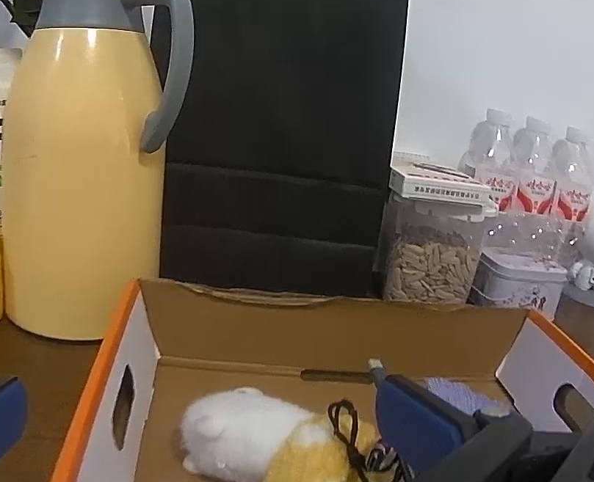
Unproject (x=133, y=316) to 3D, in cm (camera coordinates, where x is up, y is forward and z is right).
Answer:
(-5.1, 35.2, -10.8)

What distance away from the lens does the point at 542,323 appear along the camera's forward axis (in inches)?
16.32

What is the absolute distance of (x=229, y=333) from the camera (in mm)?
404

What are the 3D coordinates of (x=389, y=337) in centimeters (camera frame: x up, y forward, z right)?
(-7.5, 42.3, 7.4)

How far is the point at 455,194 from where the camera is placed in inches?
20.75

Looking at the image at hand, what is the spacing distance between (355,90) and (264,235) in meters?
0.17

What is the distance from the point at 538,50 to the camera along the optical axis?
0.65 meters

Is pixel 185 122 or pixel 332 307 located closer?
pixel 332 307

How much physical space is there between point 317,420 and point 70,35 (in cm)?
31.8

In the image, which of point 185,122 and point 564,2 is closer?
point 185,122

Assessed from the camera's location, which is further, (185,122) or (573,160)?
(573,160)

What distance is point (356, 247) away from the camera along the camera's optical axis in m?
0.57

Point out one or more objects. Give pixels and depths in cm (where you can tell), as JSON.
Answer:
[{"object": "black cord", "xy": [354, 455]}, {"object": "yellow thermos", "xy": [89, 166], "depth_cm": 38.1}]

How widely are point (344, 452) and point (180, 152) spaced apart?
0.37 m

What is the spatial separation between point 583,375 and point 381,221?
0.999 ft

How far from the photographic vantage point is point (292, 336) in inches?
16.20

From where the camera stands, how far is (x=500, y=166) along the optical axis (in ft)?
2.16

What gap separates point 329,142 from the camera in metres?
0.54
